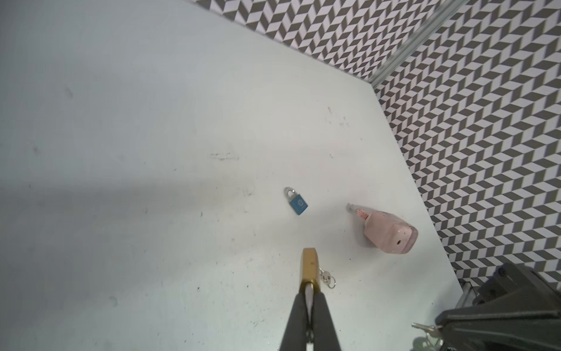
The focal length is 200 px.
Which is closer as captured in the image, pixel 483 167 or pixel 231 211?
pixel 231 211

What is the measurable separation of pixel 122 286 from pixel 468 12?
911mm

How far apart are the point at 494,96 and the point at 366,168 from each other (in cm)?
40.7

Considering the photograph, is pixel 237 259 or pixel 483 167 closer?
pixel 237 259

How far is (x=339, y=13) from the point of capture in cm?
50.8

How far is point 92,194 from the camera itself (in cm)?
21.0

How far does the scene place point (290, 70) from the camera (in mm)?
472

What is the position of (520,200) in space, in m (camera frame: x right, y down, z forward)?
(0.634, 0.056, 0.447)

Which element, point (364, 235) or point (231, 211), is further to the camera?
point (364, 235)

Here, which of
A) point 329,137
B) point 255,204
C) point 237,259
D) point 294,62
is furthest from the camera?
point 294,62

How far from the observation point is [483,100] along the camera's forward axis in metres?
0.51

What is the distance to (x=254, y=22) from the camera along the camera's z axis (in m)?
0.48

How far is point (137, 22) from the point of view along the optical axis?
12.60 inches

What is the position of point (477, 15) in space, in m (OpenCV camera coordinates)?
(0.536, -0.411, 0.515)

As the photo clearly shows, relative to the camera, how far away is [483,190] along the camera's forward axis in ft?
1.67

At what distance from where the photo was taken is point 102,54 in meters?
0.28

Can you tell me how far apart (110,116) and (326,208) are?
0.31 metres

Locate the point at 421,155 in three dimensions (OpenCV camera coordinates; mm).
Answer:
(488, -66, 637)

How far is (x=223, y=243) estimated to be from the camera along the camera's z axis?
0.802 ft

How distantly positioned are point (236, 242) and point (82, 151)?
6.80 inches

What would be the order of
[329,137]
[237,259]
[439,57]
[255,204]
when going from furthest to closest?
[439,57]
[329,137]
[255,204]
[237,259]

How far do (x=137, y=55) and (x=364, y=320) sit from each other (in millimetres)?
484

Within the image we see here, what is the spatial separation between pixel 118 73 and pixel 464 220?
0.84 metres
